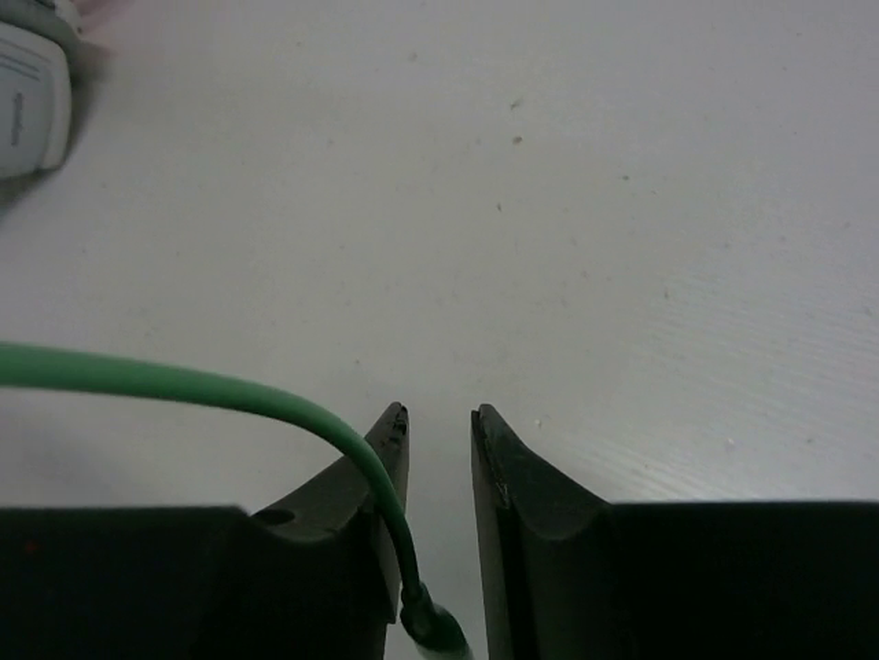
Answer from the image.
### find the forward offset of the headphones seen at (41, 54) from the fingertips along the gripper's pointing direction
Still 13.4 in.

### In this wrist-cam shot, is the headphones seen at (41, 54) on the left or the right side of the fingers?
From what I can see, left.

